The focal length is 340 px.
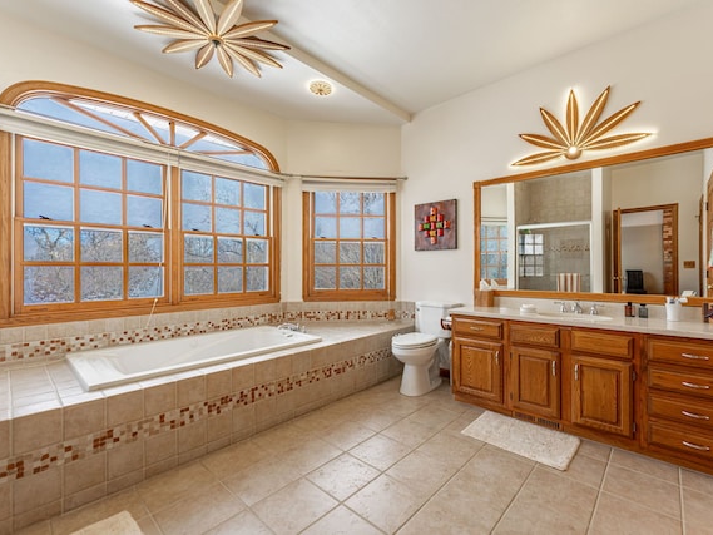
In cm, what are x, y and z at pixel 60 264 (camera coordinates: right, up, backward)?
(-212, 2, -254)

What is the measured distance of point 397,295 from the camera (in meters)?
3.90

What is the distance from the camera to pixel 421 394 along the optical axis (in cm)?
302

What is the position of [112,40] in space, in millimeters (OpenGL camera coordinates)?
(-1739, 1619, -2514)

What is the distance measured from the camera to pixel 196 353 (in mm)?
2965

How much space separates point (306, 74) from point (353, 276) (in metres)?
2.05

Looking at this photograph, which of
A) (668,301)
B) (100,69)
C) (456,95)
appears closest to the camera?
(668,301)

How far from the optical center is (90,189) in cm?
267

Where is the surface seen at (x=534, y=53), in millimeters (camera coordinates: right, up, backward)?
(1443, 1730, -2705)

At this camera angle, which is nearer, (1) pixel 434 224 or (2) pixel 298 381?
(2) pixel 298 381

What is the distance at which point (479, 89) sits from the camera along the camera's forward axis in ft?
10.7

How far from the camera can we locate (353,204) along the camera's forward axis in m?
3.94

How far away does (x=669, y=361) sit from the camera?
1.89m

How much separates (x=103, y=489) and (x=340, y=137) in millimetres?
3479

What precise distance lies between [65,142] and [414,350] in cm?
301

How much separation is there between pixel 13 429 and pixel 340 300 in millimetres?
2666

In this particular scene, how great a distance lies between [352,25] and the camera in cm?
244

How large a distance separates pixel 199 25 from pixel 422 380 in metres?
3.14

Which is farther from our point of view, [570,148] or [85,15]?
[570,148]

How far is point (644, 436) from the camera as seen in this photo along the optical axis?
1956 mm

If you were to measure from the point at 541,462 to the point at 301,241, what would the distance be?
2.92m

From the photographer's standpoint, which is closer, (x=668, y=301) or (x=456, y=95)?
(x=668, y=301)

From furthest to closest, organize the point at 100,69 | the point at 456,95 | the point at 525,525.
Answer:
the point at 456,95 > the point at 100,69 > the point at 525,525
